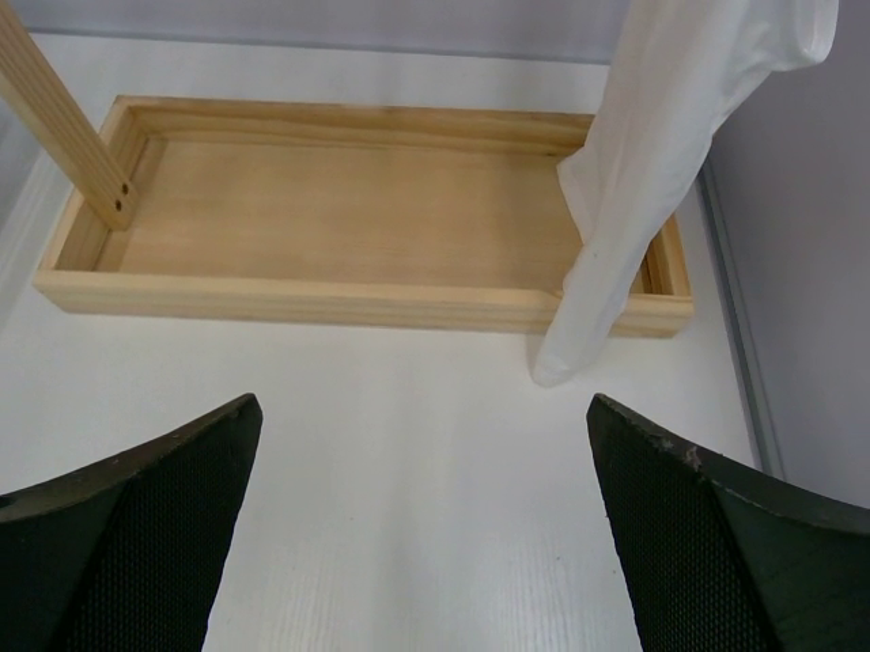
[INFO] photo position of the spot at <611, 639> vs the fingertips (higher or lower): lower
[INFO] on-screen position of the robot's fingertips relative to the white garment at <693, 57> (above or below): below
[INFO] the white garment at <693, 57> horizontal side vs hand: right
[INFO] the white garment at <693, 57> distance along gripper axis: 0.16 m
